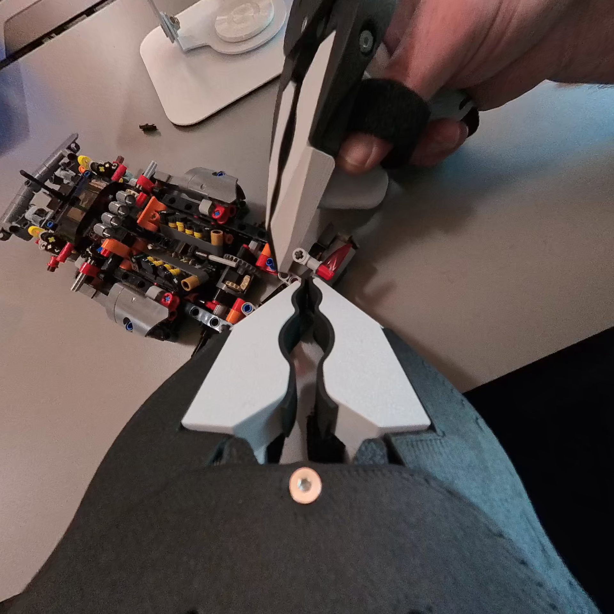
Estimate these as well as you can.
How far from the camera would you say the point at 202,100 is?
approx. 9.8 inches
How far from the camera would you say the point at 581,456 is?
approx. 5.1 inches
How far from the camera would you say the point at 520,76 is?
approx. 5.0 inches
